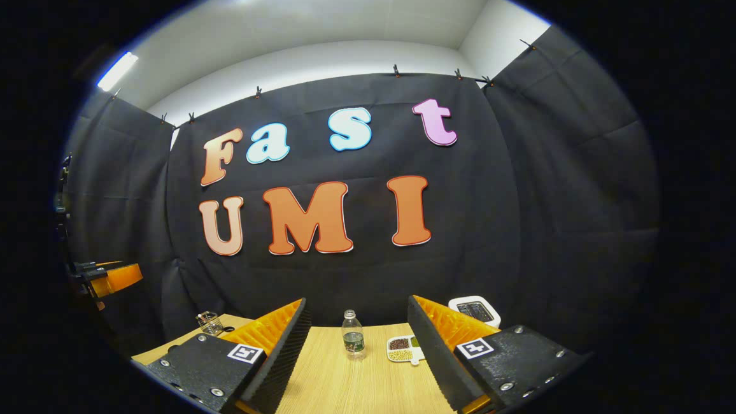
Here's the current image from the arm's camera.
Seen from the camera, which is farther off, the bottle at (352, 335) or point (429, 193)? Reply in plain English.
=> My answer is point (429, 193).
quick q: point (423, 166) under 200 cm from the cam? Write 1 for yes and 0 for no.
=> 1
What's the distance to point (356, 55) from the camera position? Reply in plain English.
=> Roughly 101.8 cm from the viewpoint.
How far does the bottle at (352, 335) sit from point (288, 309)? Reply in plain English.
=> My estimate is 47.3 cm.
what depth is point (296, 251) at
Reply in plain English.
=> Depth: 77.1 cm.
